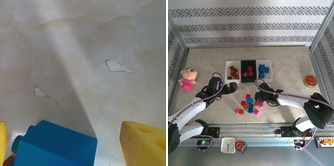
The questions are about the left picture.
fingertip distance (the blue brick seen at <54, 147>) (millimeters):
10
